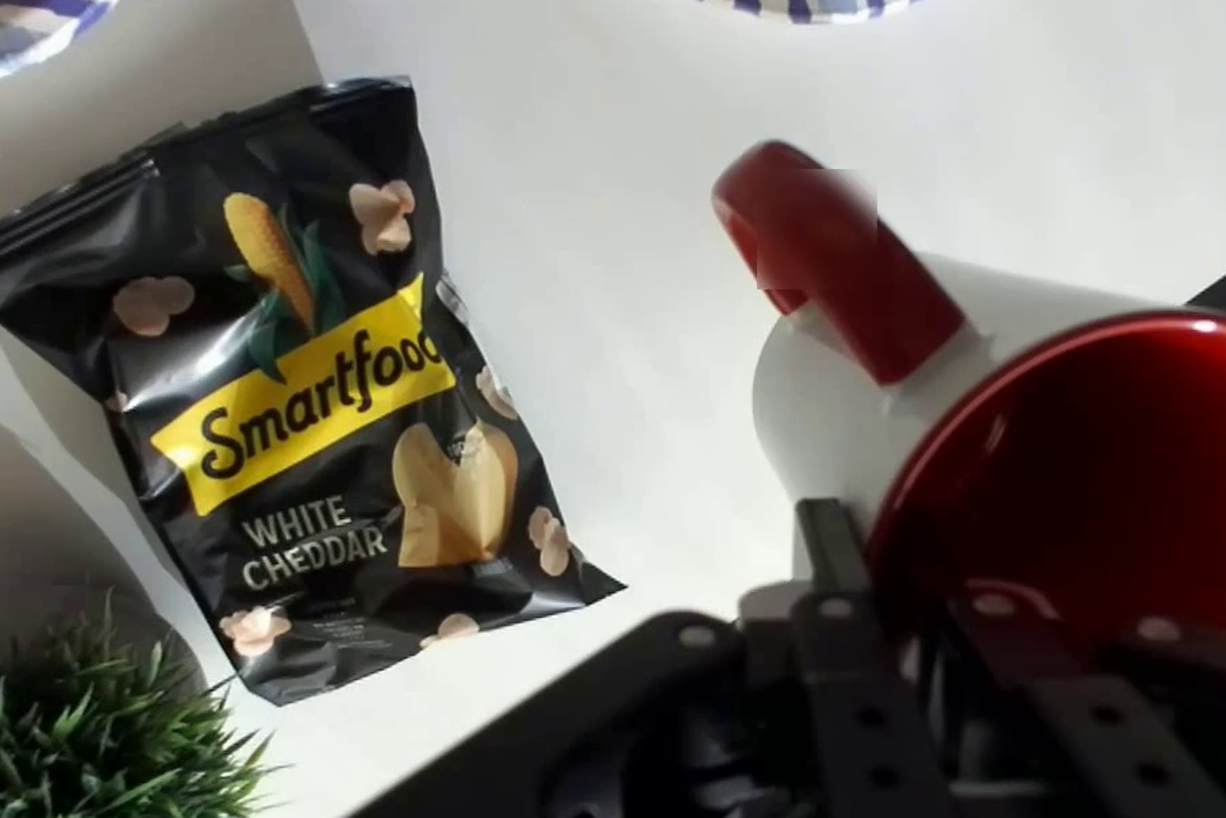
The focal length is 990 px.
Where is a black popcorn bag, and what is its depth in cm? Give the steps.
Pixel: (218, 279)
Opposite edges: (160, 135), (383, 667)
Size in the image = √((383 - 160)² + (667 - 135)²) = 577 px
True size ≈ 16.3 cm
Distance = focal length × true size / size in the image = 990 × 16.3 / 577 = 28.0 cm
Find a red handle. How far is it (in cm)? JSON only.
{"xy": [823, 254], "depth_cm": 17.1}
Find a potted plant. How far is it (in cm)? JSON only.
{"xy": [37, 779], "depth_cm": 22.4}
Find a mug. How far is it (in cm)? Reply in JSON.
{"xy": [1083, 450], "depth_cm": 20.9}
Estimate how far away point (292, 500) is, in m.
0.282
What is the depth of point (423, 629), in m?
0.297
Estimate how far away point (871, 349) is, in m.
0.163
